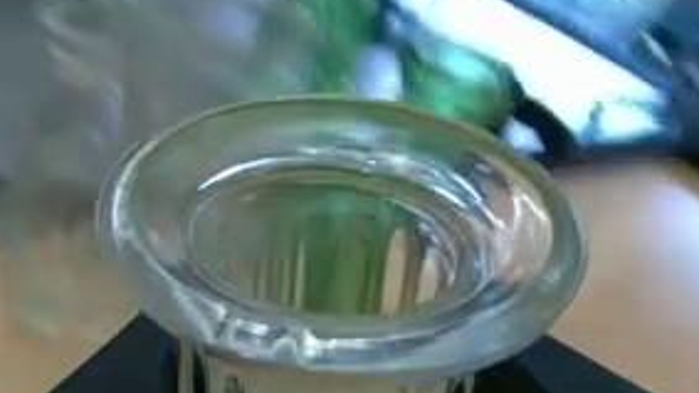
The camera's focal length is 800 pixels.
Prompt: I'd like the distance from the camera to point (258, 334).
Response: about 8 centimeters

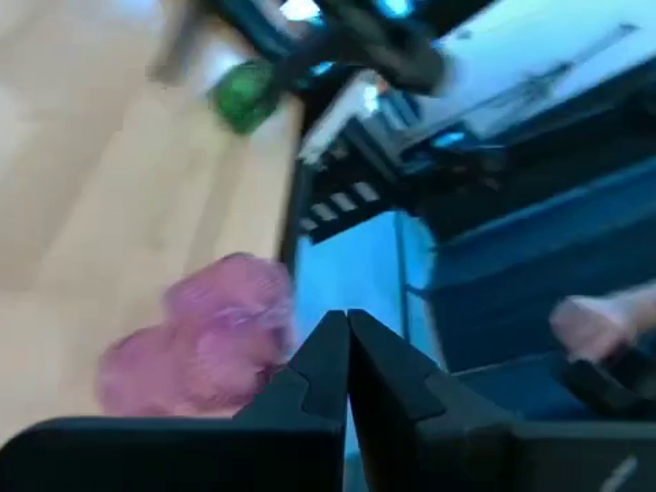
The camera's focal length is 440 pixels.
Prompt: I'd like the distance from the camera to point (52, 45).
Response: about 32 centimeters

